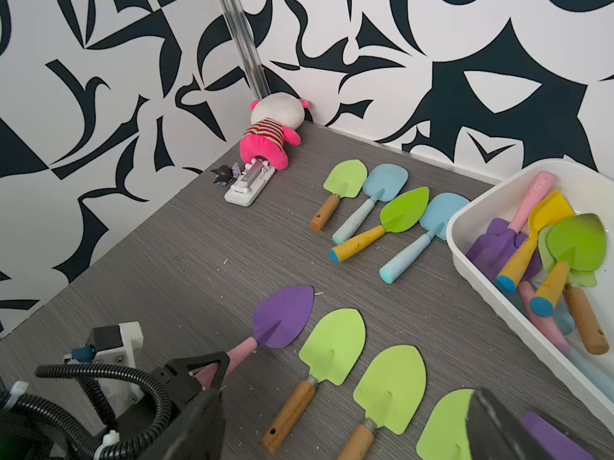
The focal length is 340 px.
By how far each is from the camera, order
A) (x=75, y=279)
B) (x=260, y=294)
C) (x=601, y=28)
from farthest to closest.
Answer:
1. (x=75, y=279)
2. (x=260, y=294)
3. (x=601, y=28)

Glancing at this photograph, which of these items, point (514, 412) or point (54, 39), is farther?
point (54, 39)

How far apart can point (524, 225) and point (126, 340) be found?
529mm

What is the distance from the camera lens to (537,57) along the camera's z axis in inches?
16.94

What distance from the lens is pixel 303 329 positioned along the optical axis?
50.7 centimetres

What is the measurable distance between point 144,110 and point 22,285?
38.6 cm

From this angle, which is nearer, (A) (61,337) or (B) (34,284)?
(A) (61,337)

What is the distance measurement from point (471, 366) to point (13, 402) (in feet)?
1.441

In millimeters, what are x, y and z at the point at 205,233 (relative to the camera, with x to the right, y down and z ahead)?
(-192, 4, 702)

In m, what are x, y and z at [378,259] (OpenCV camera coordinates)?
(0.119, 0.044, 0.546)

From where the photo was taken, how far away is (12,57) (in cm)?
59.0

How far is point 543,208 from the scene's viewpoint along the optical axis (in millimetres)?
458

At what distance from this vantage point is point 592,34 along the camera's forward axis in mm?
370

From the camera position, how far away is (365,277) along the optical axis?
53.5cm

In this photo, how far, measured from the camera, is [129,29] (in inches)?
26.75

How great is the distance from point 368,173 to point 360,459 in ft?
1.478

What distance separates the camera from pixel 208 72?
80.9 centimetres

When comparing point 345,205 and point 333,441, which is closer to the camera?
point 333,441

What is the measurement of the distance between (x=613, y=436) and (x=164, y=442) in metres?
0.454

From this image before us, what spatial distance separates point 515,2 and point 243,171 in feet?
1.845

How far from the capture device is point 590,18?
36.1 centimetres

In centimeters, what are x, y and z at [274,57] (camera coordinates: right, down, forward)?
(-7.4, -39.2, 82.1)

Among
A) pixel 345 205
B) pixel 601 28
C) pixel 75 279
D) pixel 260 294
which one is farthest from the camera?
pixel 75 279
